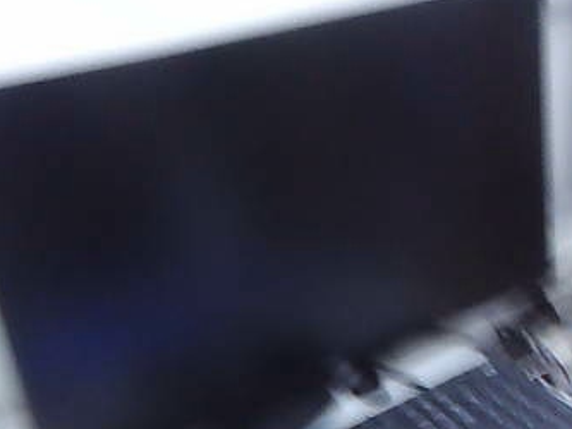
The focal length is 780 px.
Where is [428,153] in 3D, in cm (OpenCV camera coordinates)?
(13.0, -5.5, 71.1)

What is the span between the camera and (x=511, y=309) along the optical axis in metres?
0.979

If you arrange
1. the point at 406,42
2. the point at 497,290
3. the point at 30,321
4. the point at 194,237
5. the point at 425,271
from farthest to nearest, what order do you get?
1. the point at 497,290
2. the point at 425,271
3. the point at 406,42
4. the point at 194,237
5. the point at 30,321

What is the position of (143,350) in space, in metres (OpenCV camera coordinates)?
(-0.116, 0.111, 0.629)

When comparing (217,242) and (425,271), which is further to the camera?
(425,271)

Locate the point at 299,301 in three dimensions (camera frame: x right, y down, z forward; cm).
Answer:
(1.2, 7.7, 68.8)

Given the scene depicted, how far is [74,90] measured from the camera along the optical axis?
55.0 centimetres

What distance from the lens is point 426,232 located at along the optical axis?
735 mm

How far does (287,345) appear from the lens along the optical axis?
2.284 feet

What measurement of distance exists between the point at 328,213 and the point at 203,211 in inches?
4.63

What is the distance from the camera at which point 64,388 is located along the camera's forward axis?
0.606 meters

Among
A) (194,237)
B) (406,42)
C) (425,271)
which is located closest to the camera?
(194,237)

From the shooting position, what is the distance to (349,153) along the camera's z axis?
671 millimetres

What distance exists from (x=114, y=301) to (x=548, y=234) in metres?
0.460

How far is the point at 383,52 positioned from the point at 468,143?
0.132 m

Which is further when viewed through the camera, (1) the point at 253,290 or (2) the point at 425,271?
(2) the point at 425,271

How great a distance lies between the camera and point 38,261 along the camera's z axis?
0.570m

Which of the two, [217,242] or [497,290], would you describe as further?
[497,290]

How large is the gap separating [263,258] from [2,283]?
0.689ft

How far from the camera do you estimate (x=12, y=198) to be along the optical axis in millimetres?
549

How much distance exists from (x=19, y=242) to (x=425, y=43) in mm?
372

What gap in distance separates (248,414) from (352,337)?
0.435 feet

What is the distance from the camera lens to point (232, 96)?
1.987 feet
